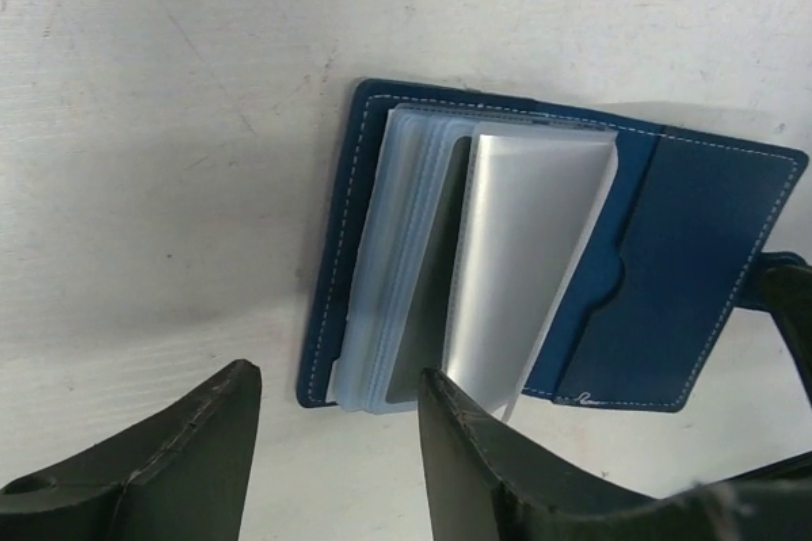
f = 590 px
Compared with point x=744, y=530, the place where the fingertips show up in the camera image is higher.
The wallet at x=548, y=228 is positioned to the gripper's right.
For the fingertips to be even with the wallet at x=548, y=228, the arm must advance 4.1 cm.
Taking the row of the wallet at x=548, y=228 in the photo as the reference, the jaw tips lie below it.
